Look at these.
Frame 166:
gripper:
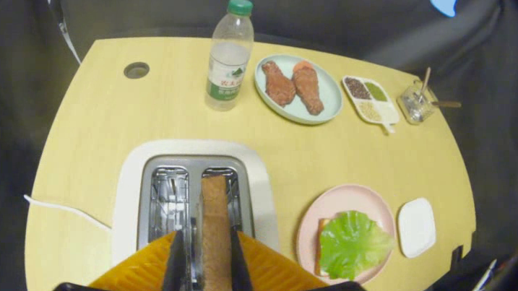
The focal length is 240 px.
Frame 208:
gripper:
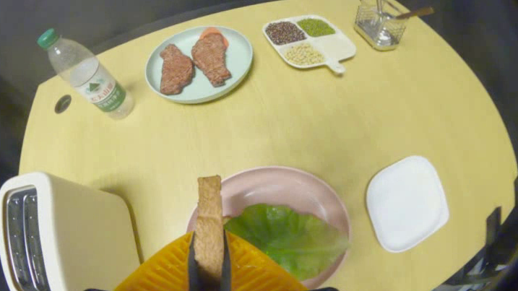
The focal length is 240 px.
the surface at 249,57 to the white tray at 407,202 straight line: 38 centimetres
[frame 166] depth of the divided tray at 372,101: 57 centimetres
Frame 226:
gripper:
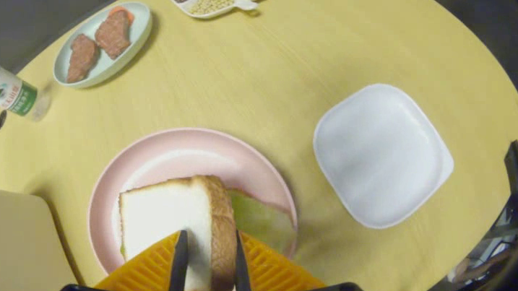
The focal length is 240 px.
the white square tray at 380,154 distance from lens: 22 centimetres
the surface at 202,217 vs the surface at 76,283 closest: the surface at 202,217
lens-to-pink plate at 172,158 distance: 23 centimetres
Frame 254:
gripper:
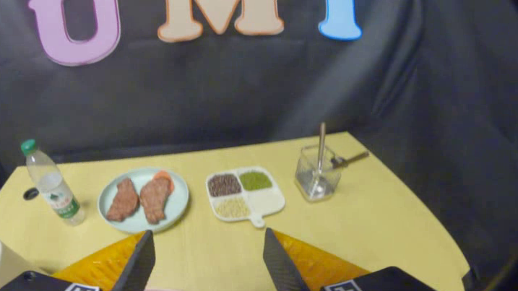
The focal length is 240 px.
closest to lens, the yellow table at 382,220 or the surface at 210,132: the yellow table at 382,220
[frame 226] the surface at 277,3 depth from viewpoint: 31 centimetres
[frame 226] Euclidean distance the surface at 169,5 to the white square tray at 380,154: 43 centimetres
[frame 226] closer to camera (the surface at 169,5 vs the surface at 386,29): the surface at 386,29
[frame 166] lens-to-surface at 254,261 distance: 10 centimetres
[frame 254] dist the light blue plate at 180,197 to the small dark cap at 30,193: 46 centimetres
